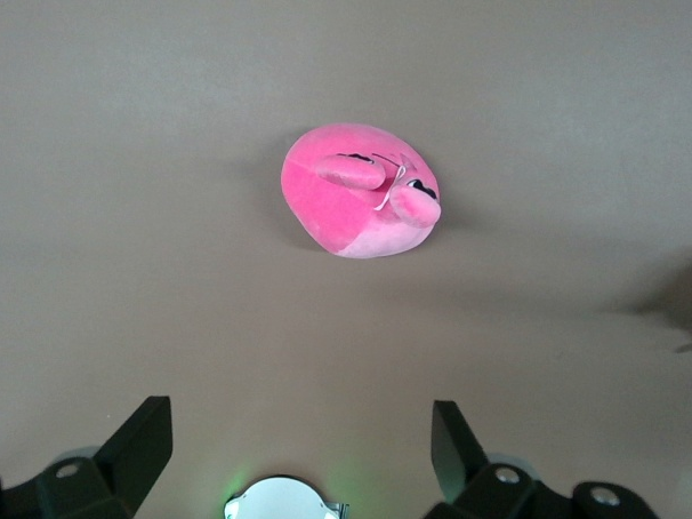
Q: fingertips to the pink toy, forward component along the tool axis only? Answer in cm.
A: 27.4
Q: fingers to the dark eye at (416, 184) how far
Answer in cm.
A: 30.0
Q: Check whether the pink toy lies right of the TCP.
A: yep
Q: Up or down in the image to point at the pink toy?
A: up
